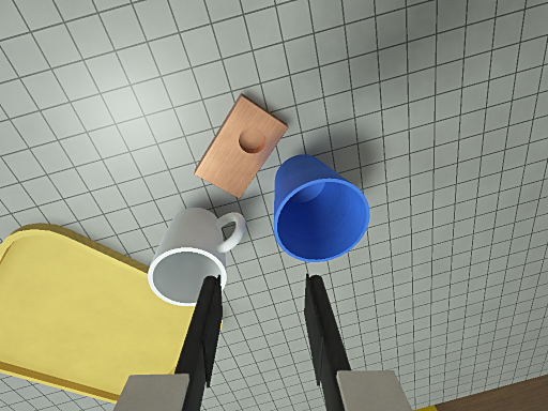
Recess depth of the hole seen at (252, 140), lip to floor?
1.5 cm.
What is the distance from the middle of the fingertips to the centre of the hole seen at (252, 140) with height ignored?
1.3 cm.
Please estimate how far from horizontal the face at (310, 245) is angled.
82 degrees.
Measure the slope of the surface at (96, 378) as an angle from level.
0 degrees.
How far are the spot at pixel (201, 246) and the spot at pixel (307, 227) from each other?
11.4 cm.
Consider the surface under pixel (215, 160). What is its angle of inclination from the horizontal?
0 degrees.
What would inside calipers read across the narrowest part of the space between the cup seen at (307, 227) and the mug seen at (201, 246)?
3.3 cm.
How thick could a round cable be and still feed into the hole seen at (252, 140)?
2.8 cm.
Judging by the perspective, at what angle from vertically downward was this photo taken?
30 degrees.
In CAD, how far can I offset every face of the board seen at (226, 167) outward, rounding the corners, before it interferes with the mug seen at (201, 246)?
1.6 cm.
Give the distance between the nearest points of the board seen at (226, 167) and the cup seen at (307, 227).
2.0 cm.
